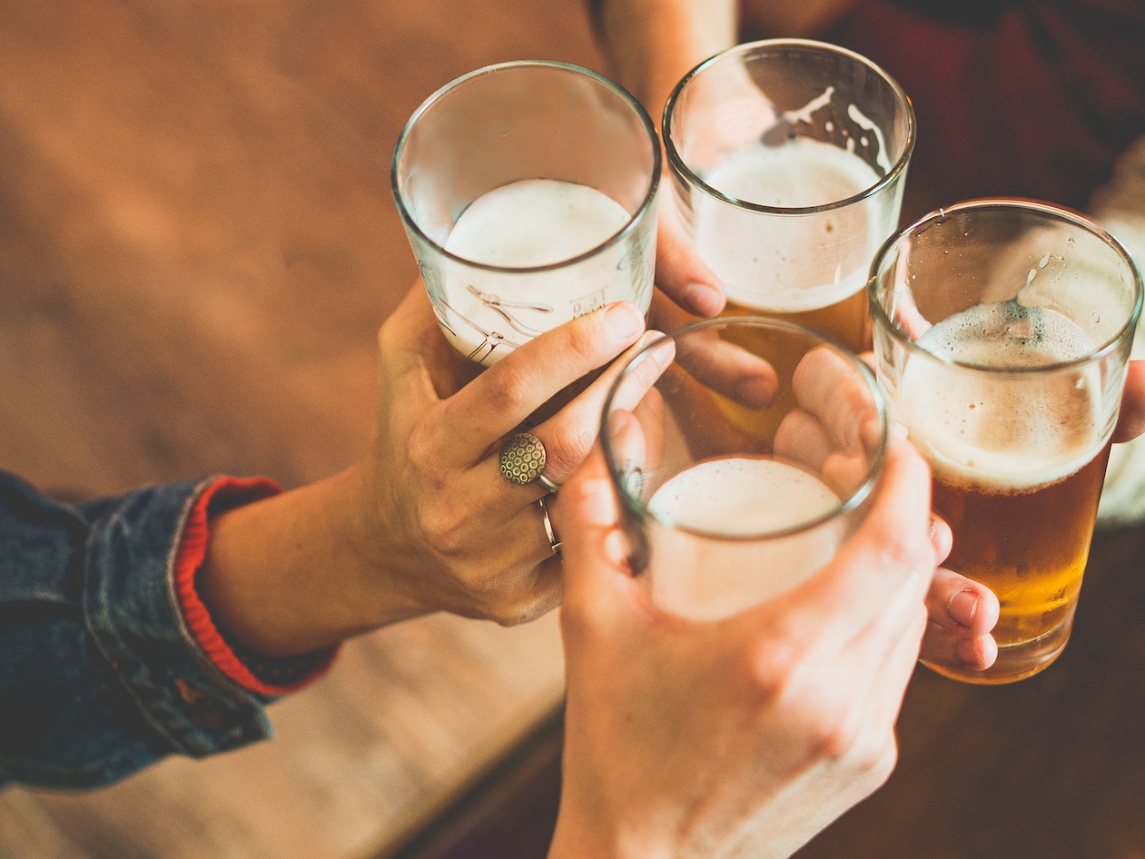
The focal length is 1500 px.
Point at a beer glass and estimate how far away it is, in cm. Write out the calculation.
Position in the image: (1009, 397)
Opposite edges: (994, 201), (1031, 673)
Size in the image = sqrt((1031 - 994)^2 + (673 - 201)^2) = 473 px
Real size ≈ 15.5 cm
Depth = focal length * real size / size in the image = 1500 * 15.5 / 473 = 49.2 cm
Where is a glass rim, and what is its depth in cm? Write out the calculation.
Position in the image: (755, 535)
Opposite edges: (598, 437), (885, 437)
Size in the image = 885 - 598 = 287 px
Real size ≈ 7.7 cm
Depth = focal length * real size / size in the image = 1500 * 7.7 / 287 = 40.2 cm
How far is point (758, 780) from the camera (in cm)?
40.7
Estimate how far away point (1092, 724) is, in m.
0.654
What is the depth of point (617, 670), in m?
0.417
